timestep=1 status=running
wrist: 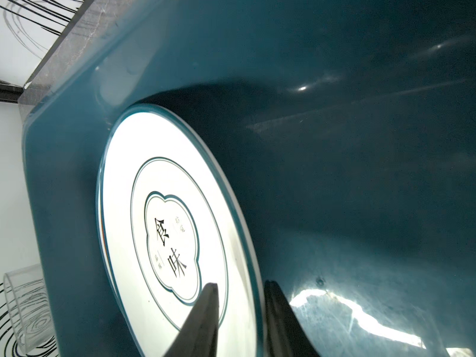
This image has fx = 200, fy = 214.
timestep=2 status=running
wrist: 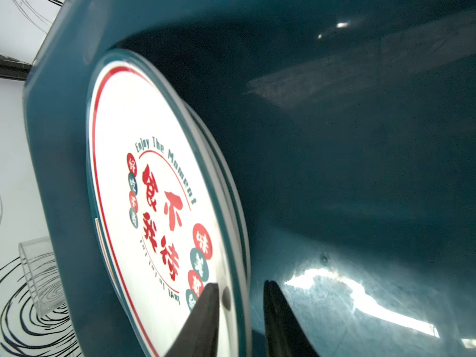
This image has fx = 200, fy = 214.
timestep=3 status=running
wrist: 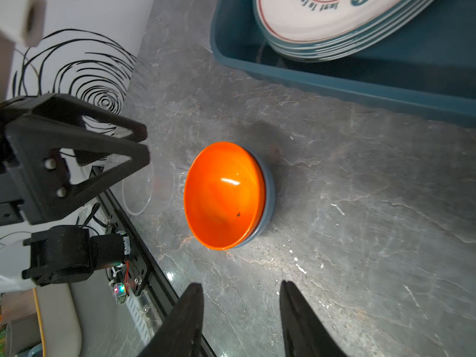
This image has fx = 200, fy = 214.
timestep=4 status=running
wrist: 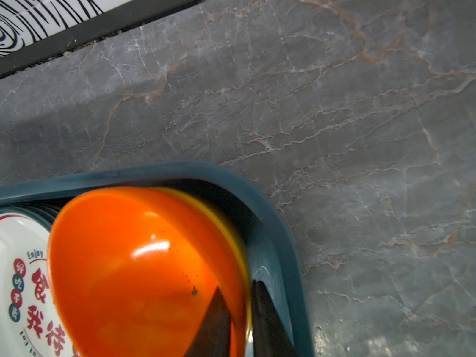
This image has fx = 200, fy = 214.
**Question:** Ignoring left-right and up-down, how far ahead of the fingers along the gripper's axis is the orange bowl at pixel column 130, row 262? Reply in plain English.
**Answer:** Projected onto the approach axis, the distance from the fingertips to the orange bowl at pixel column 130, row 262 comes to 0.9 in.

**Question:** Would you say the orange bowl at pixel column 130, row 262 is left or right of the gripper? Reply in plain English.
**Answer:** To line up with the orange bowl at pixel column 130, row 262, the gripper must shift left.

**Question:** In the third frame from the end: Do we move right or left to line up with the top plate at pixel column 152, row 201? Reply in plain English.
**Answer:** Aligning the TCP with the top plate at pixel column 152, row 201 requires a shift to the left.

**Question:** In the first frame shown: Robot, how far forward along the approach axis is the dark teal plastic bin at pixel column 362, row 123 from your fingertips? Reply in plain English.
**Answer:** Looking down the gripper's axis, the fingertips are behind the dark teal plastic bin at pixel column 362, row 123 by 1.3 in.

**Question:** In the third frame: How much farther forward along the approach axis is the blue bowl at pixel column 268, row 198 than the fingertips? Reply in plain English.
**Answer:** Ignoring sideways offset, the blue bowl at pixel column 268, row 198 is ahead of the fingertips along the tool axis by 4.6 in.

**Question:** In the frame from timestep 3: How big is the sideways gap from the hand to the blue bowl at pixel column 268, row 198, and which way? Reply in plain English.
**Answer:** The side offset from the fingertips to the blue bowl at pixel column 268, row 198 works out to 1.3 in right.

